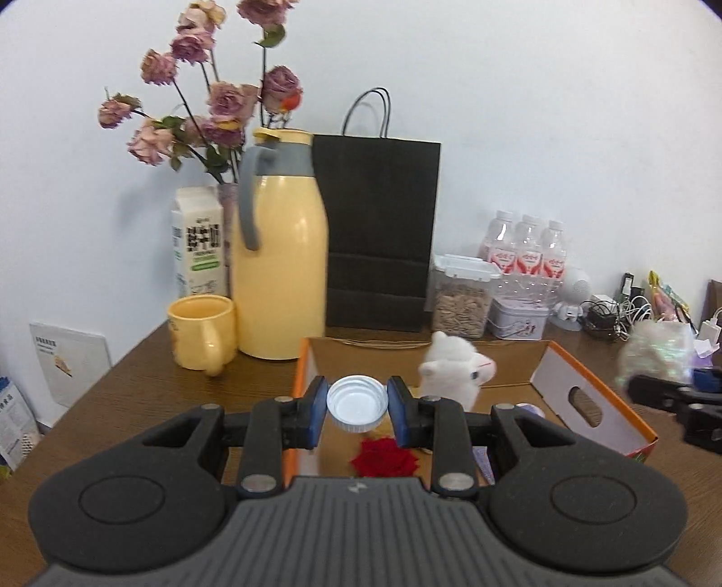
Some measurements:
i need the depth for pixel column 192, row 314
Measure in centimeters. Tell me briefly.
The depth of pixel column 192, row 314 is 44.2 cm.
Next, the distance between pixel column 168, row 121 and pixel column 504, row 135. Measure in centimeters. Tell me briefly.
Taking depth into account, pixel column 168, row 121 and pixel column 504, row 135 are 63.2 cm apart.
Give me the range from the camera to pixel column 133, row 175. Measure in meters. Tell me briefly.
The range from the camera to pixel column 133, row 175 is 0.609 m.
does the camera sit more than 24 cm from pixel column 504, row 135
yes
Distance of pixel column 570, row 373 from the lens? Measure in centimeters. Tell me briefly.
In this image, the depth of pixel column 570, row 373 is roughly 35.4 cm.
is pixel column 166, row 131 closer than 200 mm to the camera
no
